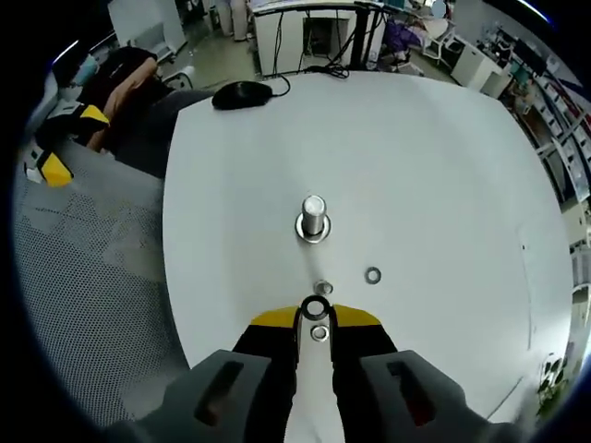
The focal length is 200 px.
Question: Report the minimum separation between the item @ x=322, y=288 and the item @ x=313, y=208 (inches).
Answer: 1.8

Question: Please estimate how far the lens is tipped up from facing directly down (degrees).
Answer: 19

